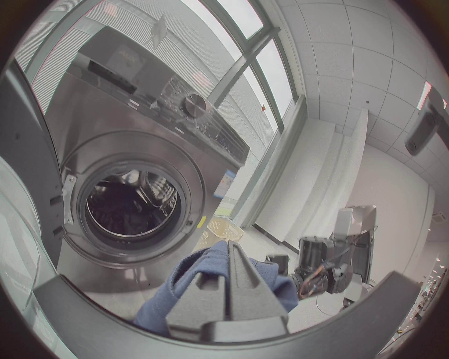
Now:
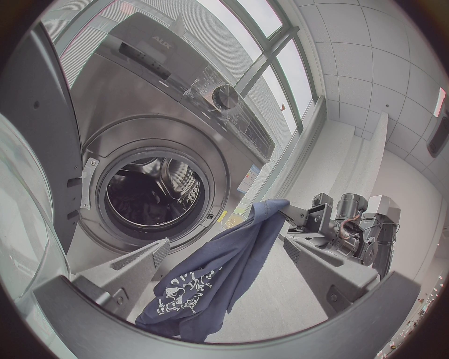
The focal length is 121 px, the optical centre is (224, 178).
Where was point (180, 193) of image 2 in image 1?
[162, 200]
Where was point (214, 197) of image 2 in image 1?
[191, 204]
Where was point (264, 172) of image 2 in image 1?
[246, 171]
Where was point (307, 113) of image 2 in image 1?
[288, 112]
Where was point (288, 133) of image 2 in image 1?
[271, 132]
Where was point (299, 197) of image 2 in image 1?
[283, 196]
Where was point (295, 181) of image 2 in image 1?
[278, 179]
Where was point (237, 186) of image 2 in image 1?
[213, 192]
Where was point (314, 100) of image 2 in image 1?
[295, 99]
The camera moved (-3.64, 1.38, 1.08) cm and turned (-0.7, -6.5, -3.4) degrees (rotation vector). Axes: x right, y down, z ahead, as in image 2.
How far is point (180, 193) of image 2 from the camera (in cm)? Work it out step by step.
Same point in image 1: (162, 200)
Lens distortion: too large to triangulate
Estimated depth ≈ 67.1 cm
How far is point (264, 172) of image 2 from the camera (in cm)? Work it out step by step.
Same point in image 1: (246, 171)
Lens distortion: small
Without the rotation = (246, 171) rotated by (0.7, 6.5, 3.4) degrees = (261, 171)
Shift in x = 261 − 264 = -3 px, too small to triangulate
Estimated depth ≈ 195.9 cm
